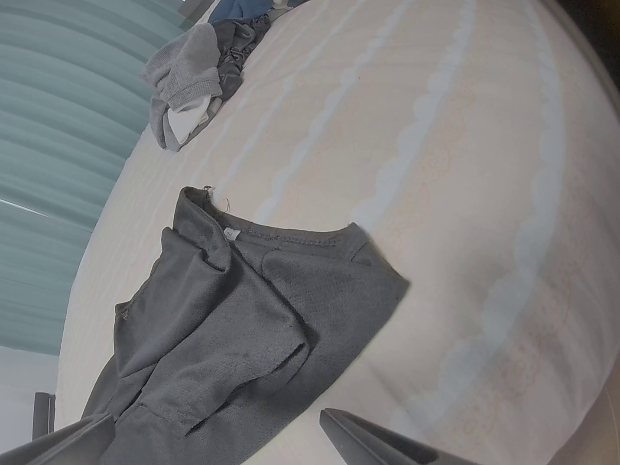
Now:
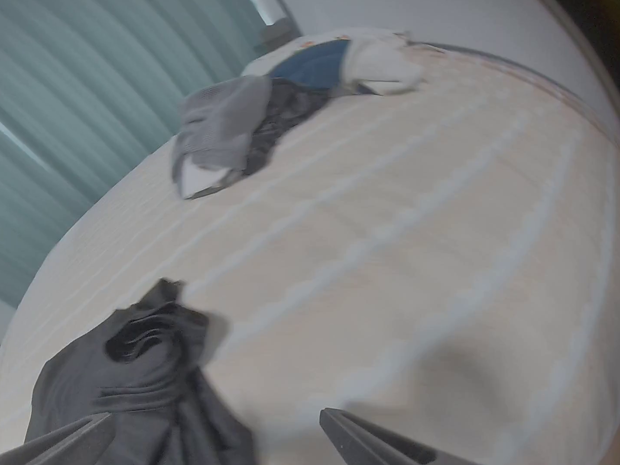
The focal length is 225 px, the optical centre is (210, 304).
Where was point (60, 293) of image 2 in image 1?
[95, 299]
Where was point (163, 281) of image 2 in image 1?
[190, 189]
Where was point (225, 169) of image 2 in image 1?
[206, 98]
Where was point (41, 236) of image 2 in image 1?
[61, 277]
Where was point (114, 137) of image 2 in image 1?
[91, 159]
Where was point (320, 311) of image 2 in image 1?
[349, 117]
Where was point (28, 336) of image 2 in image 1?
[78, 354]
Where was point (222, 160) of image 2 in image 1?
[200, 92]
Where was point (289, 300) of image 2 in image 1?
[316, 129]
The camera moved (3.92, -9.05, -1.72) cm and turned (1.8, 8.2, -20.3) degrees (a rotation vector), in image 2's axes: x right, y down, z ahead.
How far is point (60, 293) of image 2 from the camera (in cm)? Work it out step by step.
Same point in image 1: (95, 299)
Lens distortion: too large to triangulate
Depth by eye ≈ 54.6 cm
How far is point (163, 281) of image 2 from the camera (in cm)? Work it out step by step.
Same point in image 1: (190, 189)
Lens distortion: too large to triangulate
Depth by eye ≈ 23.4 cm
